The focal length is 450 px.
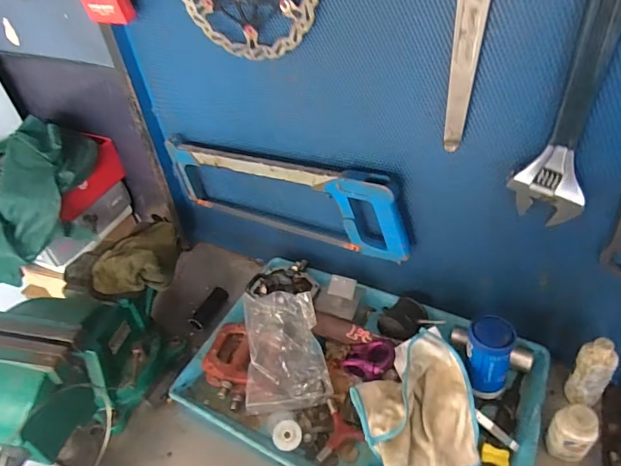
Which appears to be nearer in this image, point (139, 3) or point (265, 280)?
point (139, 3)

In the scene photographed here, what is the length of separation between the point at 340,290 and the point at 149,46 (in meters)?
0.46

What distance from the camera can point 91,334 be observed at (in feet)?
1.84

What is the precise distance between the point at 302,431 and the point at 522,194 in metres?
0.40

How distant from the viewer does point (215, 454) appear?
58.8cm

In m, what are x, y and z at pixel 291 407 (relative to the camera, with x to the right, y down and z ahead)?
(-0.026, 0.241, 0.616)

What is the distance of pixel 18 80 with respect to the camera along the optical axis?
87.7cm

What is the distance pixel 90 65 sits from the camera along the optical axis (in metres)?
0.79

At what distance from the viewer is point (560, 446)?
20.96 inches

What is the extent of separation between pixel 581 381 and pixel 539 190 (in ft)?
0.88

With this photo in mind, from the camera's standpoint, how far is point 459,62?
0.43m

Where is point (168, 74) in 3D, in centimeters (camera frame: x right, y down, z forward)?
(-21.2, -23.6, 66.6)

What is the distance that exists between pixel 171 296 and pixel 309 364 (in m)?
0.33

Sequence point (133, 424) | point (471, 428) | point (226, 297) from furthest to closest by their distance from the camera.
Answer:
point (226, 297) > point (133, 424) > point (471, 428)

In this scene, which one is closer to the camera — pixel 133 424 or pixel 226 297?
pixel 133 424

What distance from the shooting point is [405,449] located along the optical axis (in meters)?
0.52

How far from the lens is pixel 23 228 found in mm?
764

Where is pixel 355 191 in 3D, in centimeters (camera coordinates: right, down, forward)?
(5.8, -5.4, 57.7)

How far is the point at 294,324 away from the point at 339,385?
108 millimetres

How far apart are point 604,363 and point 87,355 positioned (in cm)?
62.6

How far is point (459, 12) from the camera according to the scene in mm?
398

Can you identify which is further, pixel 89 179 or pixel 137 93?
pixel 89 179

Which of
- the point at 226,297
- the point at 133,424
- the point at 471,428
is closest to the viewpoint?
the point at 471,428
